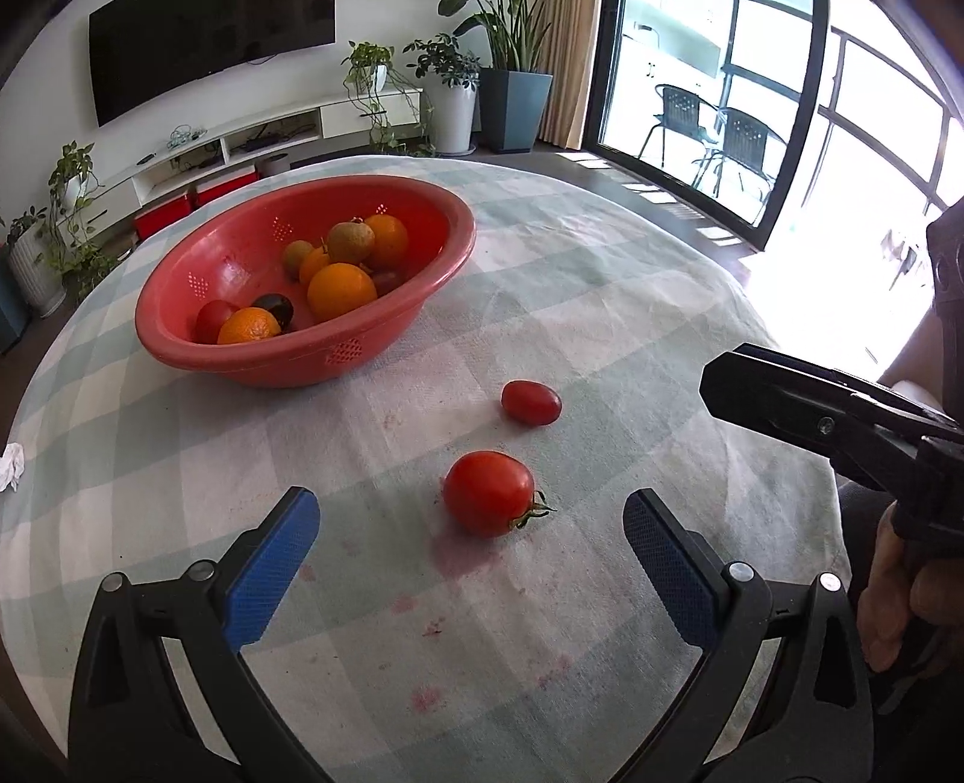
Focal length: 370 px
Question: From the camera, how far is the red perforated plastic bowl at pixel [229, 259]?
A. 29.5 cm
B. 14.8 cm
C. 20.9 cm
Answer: C.

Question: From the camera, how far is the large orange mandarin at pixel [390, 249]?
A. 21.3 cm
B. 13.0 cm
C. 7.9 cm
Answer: A.

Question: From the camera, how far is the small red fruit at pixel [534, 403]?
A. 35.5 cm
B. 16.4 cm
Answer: B.

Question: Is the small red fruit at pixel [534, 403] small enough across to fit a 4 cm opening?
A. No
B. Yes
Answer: B.

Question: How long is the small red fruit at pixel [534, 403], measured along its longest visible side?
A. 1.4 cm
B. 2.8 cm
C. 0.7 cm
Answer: B.

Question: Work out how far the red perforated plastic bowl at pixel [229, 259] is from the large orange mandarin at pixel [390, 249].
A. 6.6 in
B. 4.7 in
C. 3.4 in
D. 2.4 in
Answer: B.

